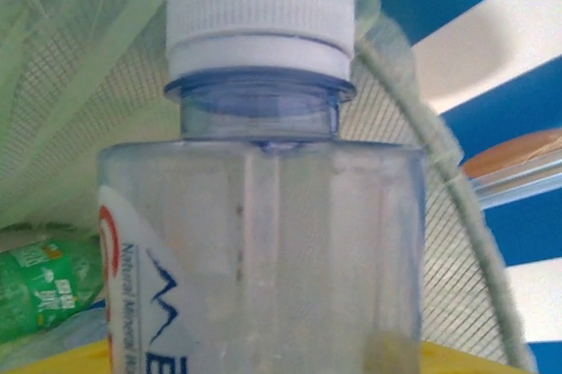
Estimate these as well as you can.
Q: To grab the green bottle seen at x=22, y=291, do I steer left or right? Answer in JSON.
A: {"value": "left"}
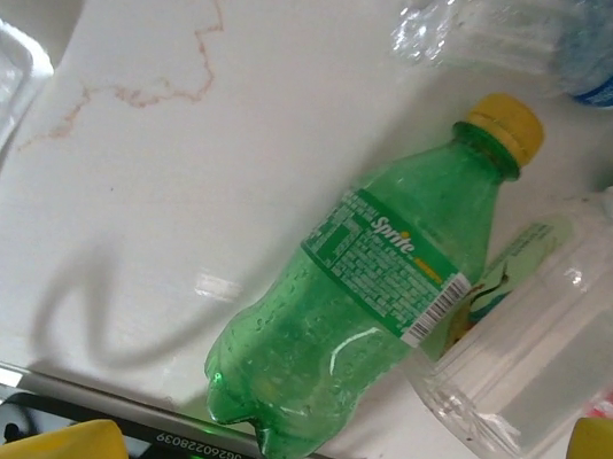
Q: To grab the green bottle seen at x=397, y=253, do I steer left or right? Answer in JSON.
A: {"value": "right"}
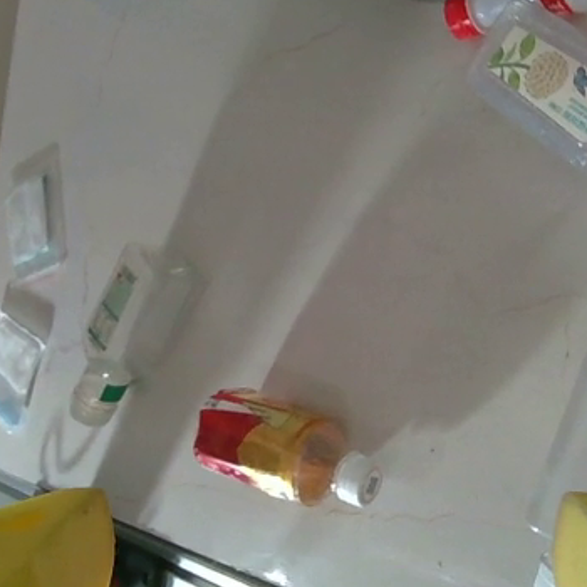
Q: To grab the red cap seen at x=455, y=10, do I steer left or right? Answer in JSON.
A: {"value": "right"}
